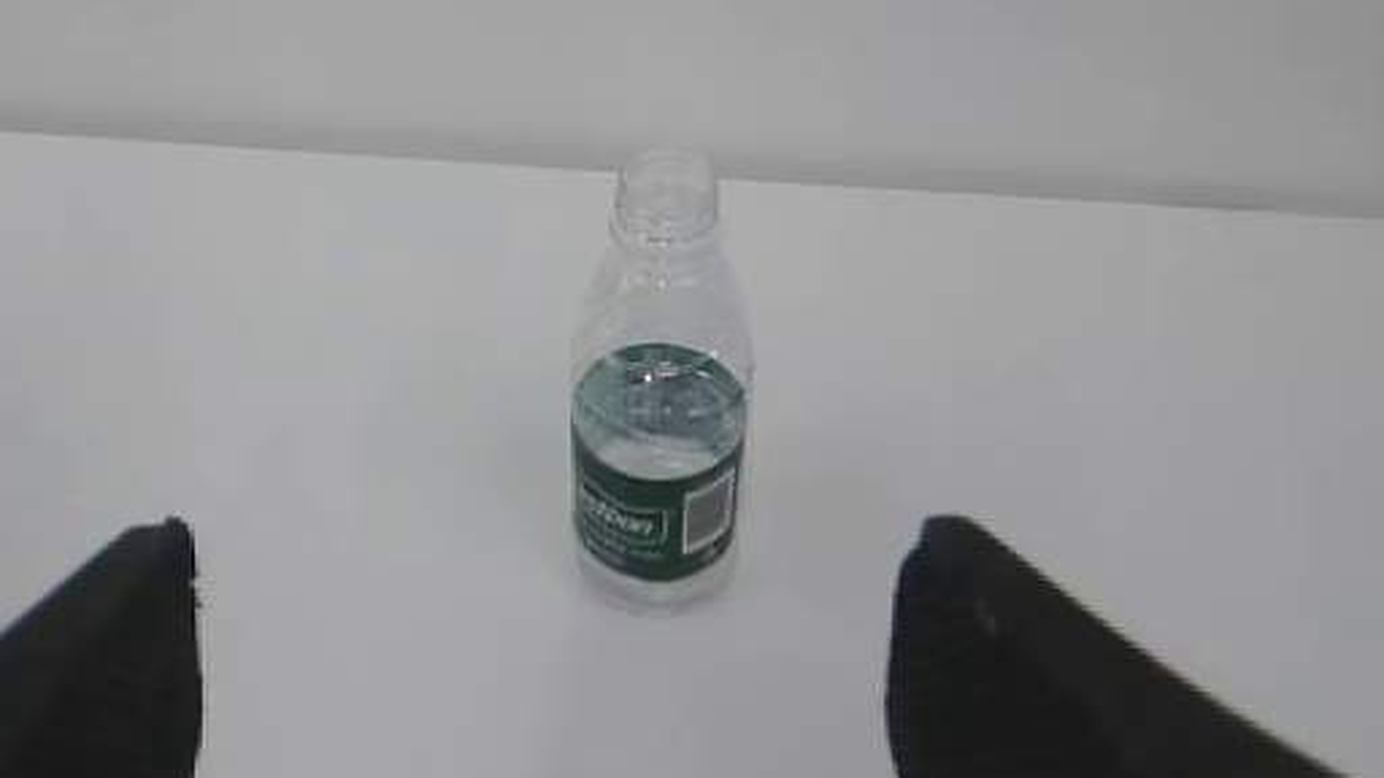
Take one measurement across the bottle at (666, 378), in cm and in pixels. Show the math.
Actual size: about 5.6 cm
Edges: (571, 378), (752, 378)
Apparent size = 752 - 571 = 181 px
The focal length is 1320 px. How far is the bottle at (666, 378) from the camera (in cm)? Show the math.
Depth = focal length * actual size / apparent size = 1320 * 5.6 / 181 = 40.8 cm
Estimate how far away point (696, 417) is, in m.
0.401
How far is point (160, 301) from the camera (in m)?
0.603
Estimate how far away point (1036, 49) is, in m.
0.612
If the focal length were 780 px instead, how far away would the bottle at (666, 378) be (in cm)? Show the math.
Depth = focal length * actual size / apparent size = 780 * 5.6 / 181 = 24.1 cm
